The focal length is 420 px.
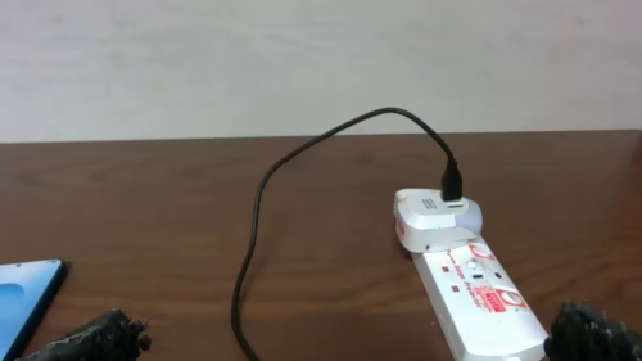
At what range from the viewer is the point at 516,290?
31.3 centimetres

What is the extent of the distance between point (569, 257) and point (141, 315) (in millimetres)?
374

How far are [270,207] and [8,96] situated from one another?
0.399 metres

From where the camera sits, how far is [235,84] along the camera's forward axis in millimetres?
572

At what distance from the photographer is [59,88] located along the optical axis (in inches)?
22.05

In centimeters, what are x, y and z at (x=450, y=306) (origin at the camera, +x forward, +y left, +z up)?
(29.4, -9.3, -9.1)

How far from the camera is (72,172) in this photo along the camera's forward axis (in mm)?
516

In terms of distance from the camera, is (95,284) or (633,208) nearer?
(95,284)

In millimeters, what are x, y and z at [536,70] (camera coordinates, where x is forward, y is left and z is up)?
(591, -308, 158)

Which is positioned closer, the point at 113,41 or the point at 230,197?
the point at 230,197

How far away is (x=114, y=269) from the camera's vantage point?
14.34 inches

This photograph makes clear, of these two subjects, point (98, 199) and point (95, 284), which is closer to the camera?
point (95, 284)

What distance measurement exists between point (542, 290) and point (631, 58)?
45.4 cm

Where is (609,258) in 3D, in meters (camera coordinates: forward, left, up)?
(0.375, -0.269, -0.073)

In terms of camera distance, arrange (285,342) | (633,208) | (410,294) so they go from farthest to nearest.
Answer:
1. (633,208)
2. (410,294)
3. (285,342)

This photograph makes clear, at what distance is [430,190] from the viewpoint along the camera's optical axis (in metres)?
0.375

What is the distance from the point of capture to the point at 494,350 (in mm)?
263

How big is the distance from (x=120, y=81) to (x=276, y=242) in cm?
33.4

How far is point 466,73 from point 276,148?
28.7 centimetres

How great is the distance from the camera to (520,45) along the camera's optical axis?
574 millimetres

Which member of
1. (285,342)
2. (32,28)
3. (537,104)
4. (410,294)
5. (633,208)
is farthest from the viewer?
(537,104)

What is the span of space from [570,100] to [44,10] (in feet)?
2.363

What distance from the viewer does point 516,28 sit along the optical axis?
56.3 cm
